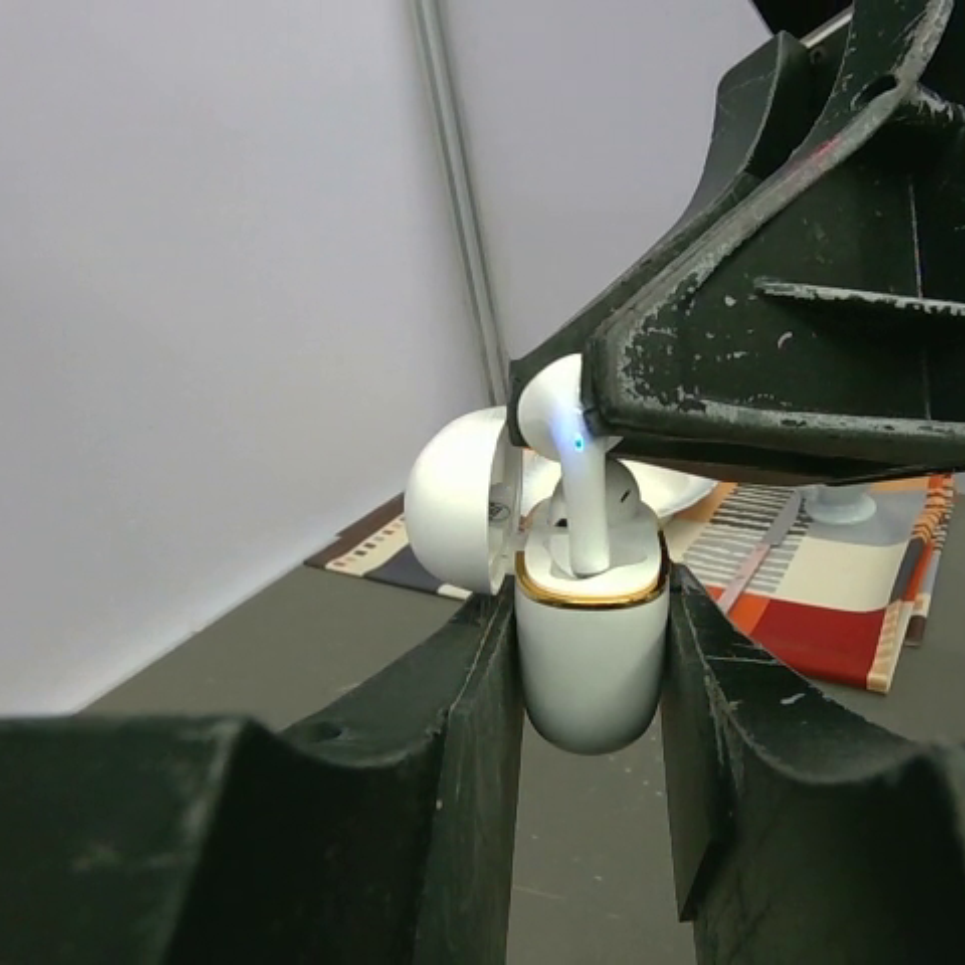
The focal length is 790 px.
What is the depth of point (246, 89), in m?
0.709
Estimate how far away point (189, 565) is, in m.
0.720
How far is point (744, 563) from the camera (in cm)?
68.2
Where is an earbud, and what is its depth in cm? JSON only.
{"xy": [551, 423], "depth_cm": 10.9}
